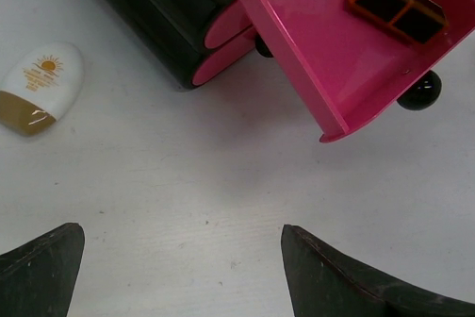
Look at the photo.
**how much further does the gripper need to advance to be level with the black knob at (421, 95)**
14.2 cm.

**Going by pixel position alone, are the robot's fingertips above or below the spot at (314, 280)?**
Above.

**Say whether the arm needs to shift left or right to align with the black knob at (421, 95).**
Right.

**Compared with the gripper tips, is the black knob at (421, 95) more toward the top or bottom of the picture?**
Top.

